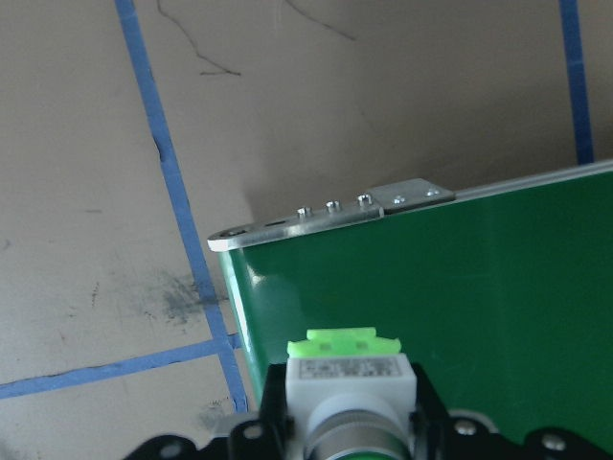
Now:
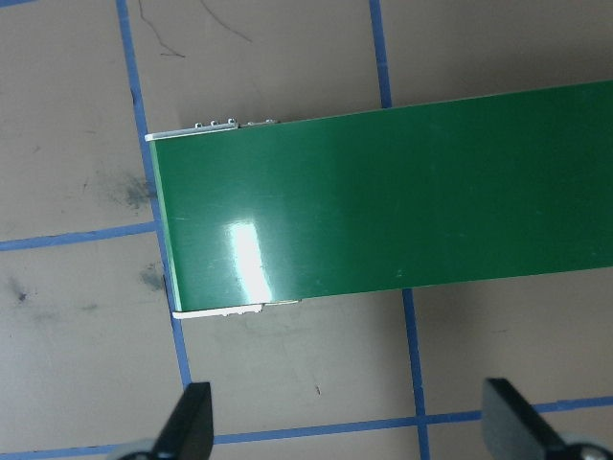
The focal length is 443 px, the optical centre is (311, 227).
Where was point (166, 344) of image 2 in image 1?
out of view
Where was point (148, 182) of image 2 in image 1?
[198, 282]
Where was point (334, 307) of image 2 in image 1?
hidden
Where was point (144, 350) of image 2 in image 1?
out of view
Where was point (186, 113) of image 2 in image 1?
[251, 169]
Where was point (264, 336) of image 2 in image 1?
out of view
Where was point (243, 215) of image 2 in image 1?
hidden
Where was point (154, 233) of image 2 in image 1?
[215, 357]
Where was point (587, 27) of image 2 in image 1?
out of view
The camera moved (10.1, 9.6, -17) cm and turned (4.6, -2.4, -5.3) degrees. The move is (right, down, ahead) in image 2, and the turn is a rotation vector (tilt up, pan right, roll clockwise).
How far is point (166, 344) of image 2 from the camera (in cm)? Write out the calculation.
Same point in image 1: out of view, so can't triangulate
Depth by eye ~ 46.7 cm
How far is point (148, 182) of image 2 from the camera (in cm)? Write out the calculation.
Same point in image 1: (198, 282)
Lens distortion: small
Corrected for the turn = (198, 282) rotated by (-4.6, 2.4, 5.3) degrees = (210, 308)
Shift in y = 308 - 182 = 126 px
Pixels from centre = 308 - 227 = 81 px
Depth = (focal length * move down - pixels from centre * move ahead) / shift = (443 * 9.6 - 81 * (-17)) / 126 = (4252.8 - (-1377)) / 126 = 5629.8 / 126 = 44.7 cm
